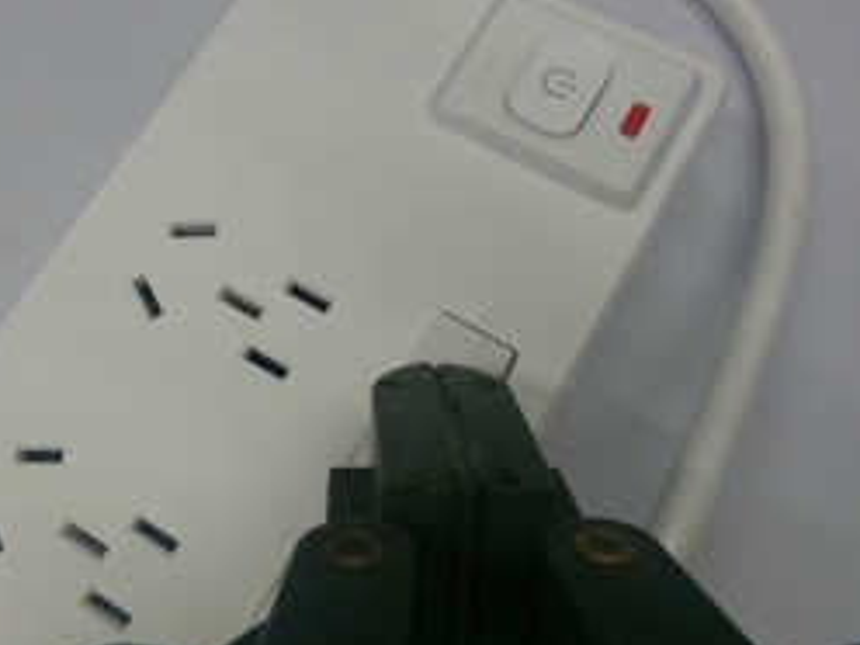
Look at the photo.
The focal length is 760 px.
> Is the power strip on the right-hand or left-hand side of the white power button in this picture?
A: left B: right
A
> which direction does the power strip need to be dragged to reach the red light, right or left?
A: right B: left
A
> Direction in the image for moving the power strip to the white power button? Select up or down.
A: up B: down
A
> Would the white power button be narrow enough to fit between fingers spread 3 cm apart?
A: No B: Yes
B
